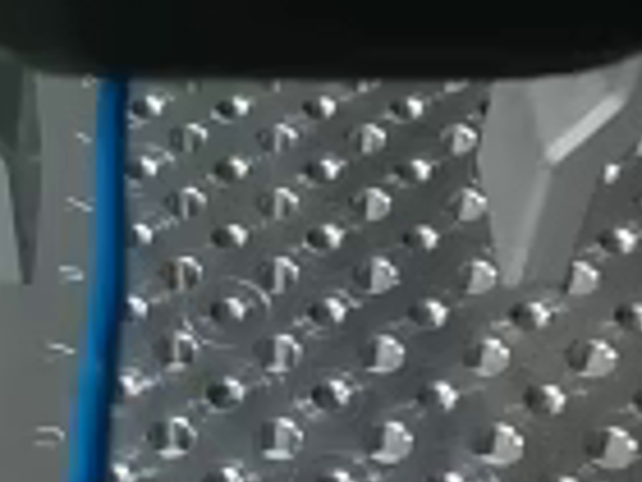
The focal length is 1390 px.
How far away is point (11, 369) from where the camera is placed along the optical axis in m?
0.270

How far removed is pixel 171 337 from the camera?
0.909 ft

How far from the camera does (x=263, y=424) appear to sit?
26.4 centimetres

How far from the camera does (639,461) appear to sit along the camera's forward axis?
0.263 metres

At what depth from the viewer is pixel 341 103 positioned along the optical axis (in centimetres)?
32.3

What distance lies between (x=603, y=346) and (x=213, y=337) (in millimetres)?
76

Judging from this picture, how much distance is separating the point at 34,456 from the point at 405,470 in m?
0.069

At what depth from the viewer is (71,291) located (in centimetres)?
28.3

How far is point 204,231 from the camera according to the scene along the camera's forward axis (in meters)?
0.295

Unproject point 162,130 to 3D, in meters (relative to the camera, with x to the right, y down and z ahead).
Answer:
(-0.036, -0.025, 0.316)

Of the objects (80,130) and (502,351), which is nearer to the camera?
(502,351)

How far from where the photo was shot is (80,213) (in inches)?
11.73

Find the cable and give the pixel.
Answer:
[98, 277]

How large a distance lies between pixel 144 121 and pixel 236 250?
0.045 m

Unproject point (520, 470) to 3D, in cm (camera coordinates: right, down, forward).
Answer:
(3.6, 4.1, 26.0)

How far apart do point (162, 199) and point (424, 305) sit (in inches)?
2.40

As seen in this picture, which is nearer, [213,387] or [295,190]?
[213,387]
